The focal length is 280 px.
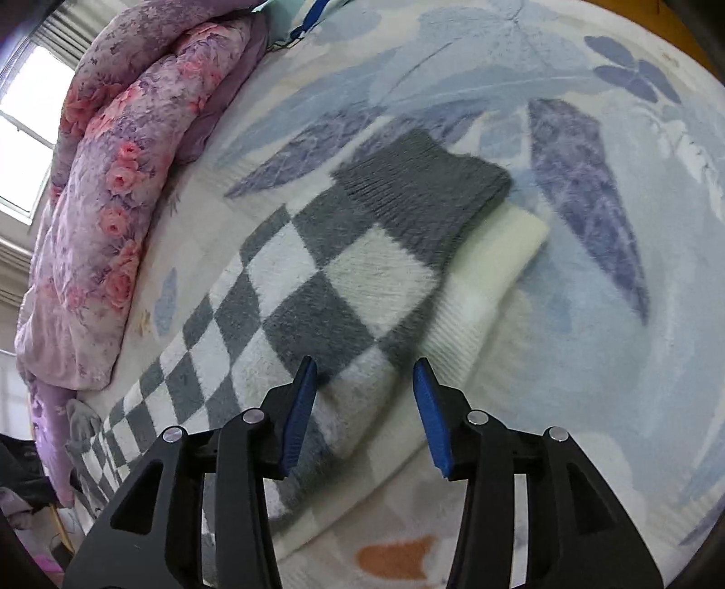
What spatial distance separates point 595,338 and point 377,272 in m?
0.127

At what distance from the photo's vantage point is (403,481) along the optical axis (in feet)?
0.416

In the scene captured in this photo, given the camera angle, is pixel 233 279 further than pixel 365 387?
Yes

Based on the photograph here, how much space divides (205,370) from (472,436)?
17.7 centimetres

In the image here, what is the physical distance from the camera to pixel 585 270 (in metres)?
0.124

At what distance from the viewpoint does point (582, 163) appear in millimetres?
142

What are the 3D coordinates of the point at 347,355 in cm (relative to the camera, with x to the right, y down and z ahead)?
(-0.6, 2.7, 12.6)

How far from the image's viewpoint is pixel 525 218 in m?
0.132

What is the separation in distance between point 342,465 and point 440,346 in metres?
0.079

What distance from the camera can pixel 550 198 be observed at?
0.481 ft

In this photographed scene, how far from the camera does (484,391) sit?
0.421ft

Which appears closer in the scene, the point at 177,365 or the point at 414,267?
the point at 414,267

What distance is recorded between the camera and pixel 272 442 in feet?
0.229

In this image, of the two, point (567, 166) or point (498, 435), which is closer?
point (498, 435)

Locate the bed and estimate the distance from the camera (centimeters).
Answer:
[589,316], 11.5 centimeters

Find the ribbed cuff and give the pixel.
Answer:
(421,191)

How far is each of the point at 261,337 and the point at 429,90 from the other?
0.259 m

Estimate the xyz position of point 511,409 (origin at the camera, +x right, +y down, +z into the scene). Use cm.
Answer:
(7.9, 5.9, 12.1)

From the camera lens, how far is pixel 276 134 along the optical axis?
258 mm
